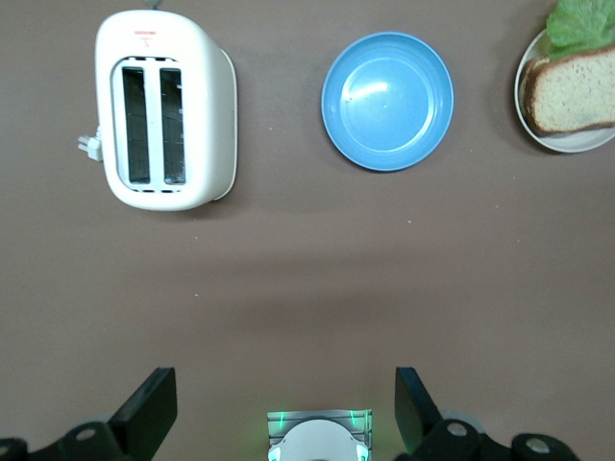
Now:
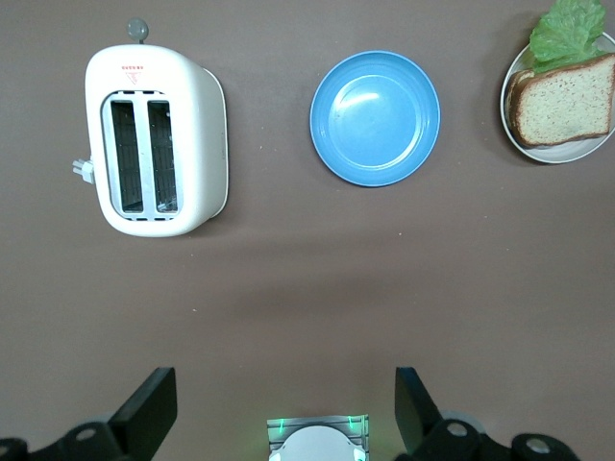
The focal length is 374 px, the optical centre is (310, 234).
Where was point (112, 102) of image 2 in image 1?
[123, 68]
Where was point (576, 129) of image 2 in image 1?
[591, 117]
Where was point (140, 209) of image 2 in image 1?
[147, 181]
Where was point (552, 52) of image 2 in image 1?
[568, 37]
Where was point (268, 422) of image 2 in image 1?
[268, 414]
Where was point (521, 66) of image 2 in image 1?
[536, 53]
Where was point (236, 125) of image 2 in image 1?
[246, 105]
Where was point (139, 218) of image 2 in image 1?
[146, 190]
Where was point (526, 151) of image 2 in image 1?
[539, 139]
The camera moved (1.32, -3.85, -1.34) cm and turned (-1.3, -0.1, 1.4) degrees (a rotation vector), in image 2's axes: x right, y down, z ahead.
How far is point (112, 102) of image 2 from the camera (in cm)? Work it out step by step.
In image 1: (123, 68)
Lens distortion: small
Without the rotation = (123, 68) rotated by (1.3, 0.1, -1.4) degrees = (118, 63)
Shift in y = 63 - 102 = -39 px
Pixels from centre = 63 - 234 = -171 px
Depth = (focal length * move down - pixels from centre * move ahead) / shift = (374 * (-3.85) - (-171) * (-1.34)) / (-39) = (-1439.9 - 229.14) / (-39) = -1669.04 / (-39) = 42.8 cm
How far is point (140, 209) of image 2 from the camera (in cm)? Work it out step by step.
In image 1: (147, 181)
Lens distortion: small
Without the rotation = (147, 181) rotated by (1.3, 0.1, -1.4) degrees = (146, 176)
Shift in y = 176 - 209 = -33 px
Pixels from centre = 176 - 234 = -58 px
Depth = (focal length * move down - pixels from centre * move ahead) / shift = (374 * (-3.85) - (-58) * (-1.34)) / (-33) = (-1439.9 - 77.72) / (-33) = -1517.62 / (-33) = 46.0 cm
